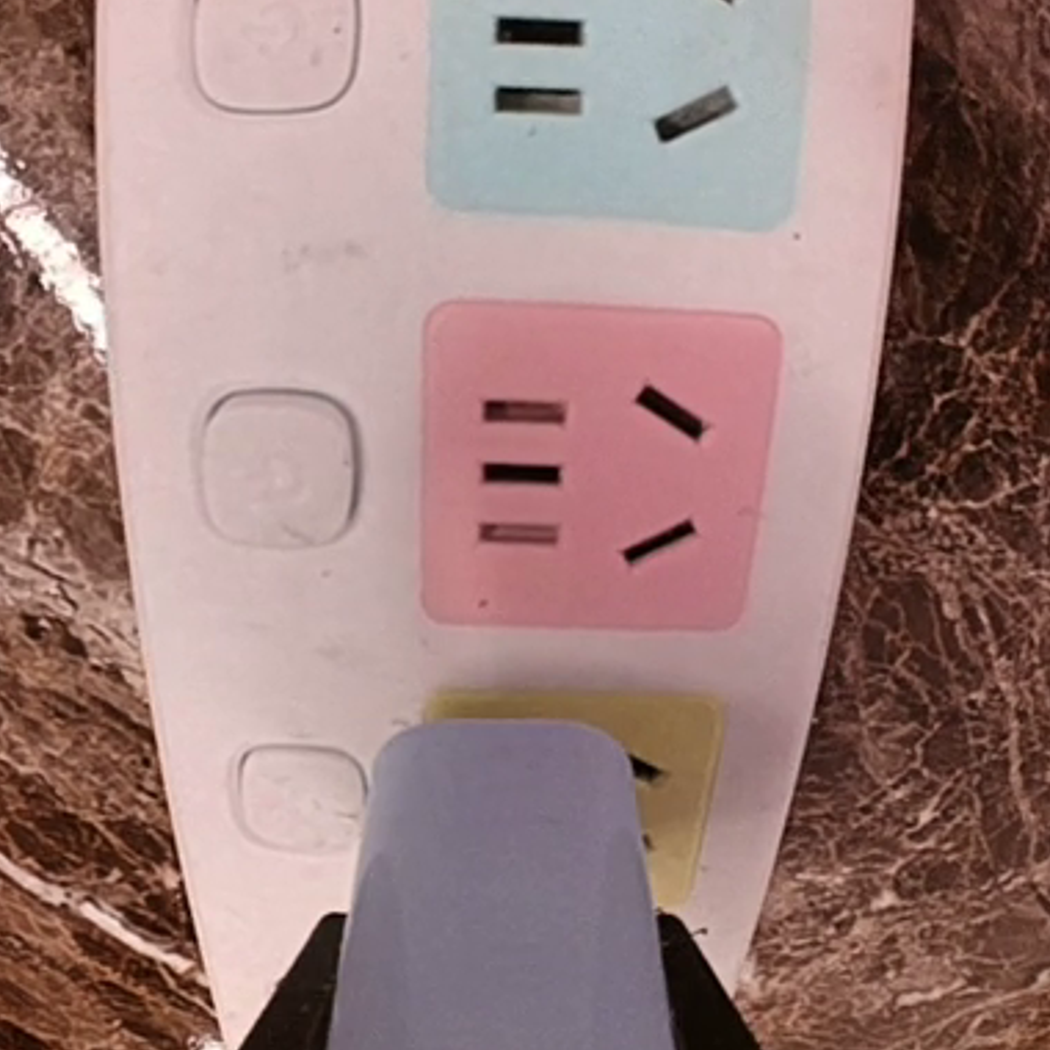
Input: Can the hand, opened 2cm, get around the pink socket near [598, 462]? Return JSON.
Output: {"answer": false}
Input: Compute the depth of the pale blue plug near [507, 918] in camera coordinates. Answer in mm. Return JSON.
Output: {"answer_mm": 69}
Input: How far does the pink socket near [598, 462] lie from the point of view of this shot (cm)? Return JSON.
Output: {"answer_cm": 8.9}
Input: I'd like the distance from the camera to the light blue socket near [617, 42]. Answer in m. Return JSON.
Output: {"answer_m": 0.074}
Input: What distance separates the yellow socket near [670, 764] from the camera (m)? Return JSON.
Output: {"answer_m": 0.103}
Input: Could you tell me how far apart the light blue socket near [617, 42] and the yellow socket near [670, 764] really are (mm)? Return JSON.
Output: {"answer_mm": 75}
